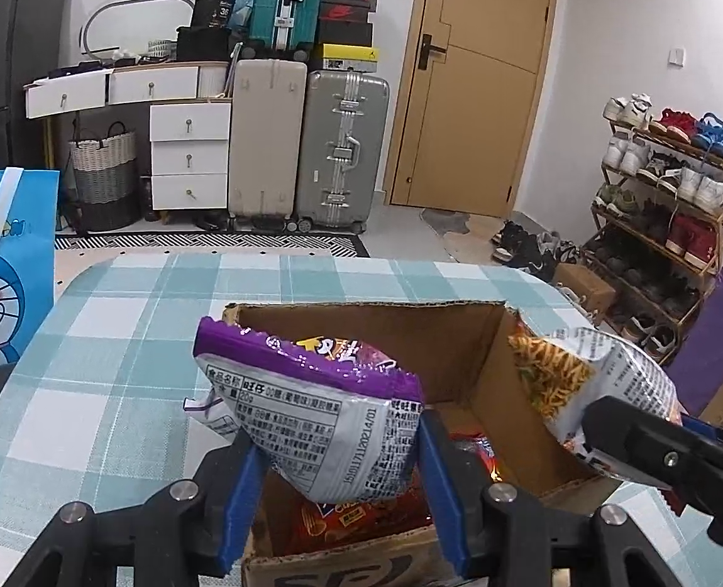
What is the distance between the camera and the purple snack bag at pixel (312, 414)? 98 mm
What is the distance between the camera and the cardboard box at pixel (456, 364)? 338 mm
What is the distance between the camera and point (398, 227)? 2713 mm
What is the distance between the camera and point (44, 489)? 208 mm
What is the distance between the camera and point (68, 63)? 1774 mm
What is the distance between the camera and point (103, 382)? 328 mm
